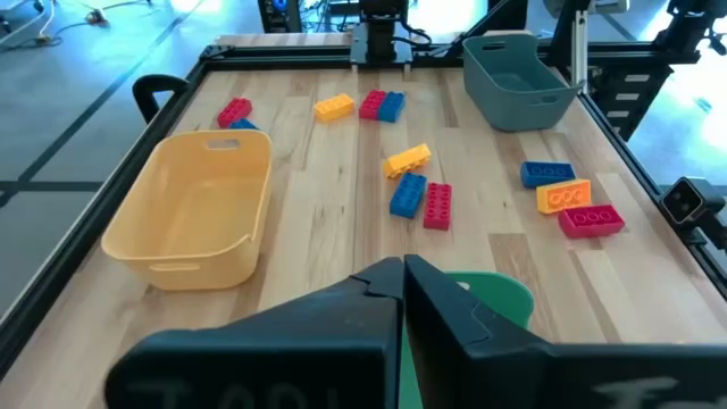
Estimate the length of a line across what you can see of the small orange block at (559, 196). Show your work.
True size ≈ 6.8 cm
Opposite edges: (537, 201), (590, 191)
Apparent size = √((590 - 537)² + (201 - 191)²) = 54 px
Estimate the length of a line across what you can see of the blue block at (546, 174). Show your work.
True size ≈ 7.4 cm
Opposite edges: (520, 174), (575, 174)
Apparent size = 575 - 520 = 55 px
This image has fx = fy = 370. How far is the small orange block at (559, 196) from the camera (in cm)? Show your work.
Depth = focal length × true size / apparent size = 370 × 6.8 / 54 = 46.6 cm
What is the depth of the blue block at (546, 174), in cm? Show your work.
Depth = focal length × true size / apparent size = 370 × 7.4 / 55 = 49.8 cm
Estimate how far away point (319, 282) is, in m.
0.404
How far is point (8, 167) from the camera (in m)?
1.829
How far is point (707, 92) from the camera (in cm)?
222.5
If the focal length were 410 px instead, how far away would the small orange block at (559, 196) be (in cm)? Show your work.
Depth = focal length × true size / apparent size = 410 × 6.8 / 54 = 51.6 cm
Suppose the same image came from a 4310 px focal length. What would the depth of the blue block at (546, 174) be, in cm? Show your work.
Depth = focal length × true size / apparent size = 4310 × 7.4 / 55 = 579.9 cm
